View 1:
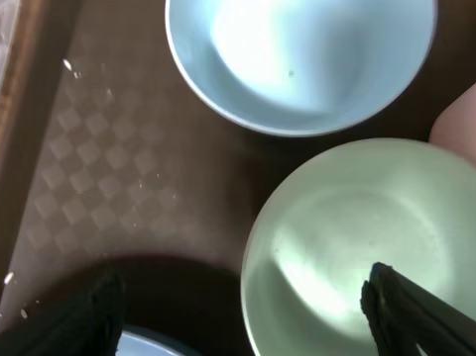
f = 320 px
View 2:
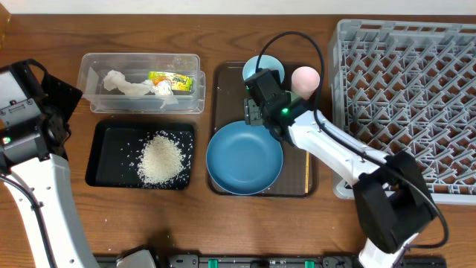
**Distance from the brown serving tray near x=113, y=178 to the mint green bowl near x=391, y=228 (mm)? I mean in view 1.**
156

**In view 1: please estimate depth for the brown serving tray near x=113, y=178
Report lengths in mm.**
187

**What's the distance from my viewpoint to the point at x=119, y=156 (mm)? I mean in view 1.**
189

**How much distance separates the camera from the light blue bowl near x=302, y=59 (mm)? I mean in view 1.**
185

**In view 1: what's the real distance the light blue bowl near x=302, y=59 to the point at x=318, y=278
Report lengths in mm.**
122

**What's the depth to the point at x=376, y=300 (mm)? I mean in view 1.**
89

